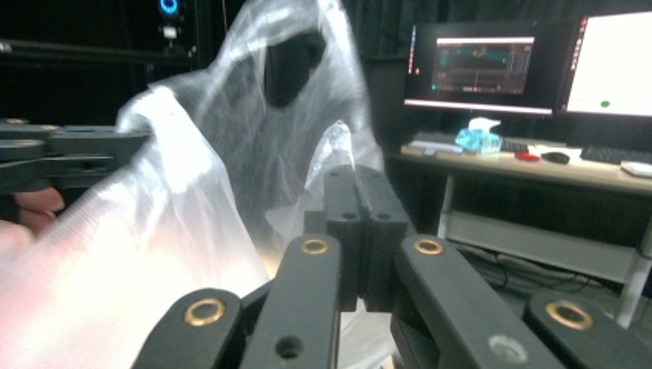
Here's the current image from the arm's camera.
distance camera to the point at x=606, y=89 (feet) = 3.8
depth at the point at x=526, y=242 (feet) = 4.8
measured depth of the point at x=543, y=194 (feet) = 4.6
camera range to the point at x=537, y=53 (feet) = 4.1
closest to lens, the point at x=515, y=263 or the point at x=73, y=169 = point at x=73, y=169
